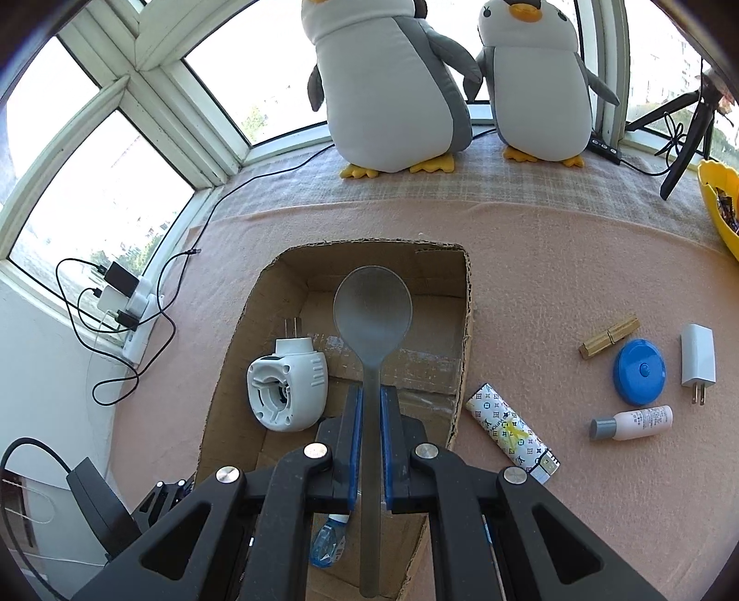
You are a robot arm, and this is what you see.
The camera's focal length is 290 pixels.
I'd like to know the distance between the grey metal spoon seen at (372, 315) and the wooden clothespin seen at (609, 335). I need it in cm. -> 17.4
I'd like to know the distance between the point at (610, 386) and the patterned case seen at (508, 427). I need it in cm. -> 8.9
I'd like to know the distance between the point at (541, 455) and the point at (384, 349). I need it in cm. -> 12.8
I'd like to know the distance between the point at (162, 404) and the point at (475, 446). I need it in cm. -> 38.1
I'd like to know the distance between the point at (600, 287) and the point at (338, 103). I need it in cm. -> 32.6
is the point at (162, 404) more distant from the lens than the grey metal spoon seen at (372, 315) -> yes
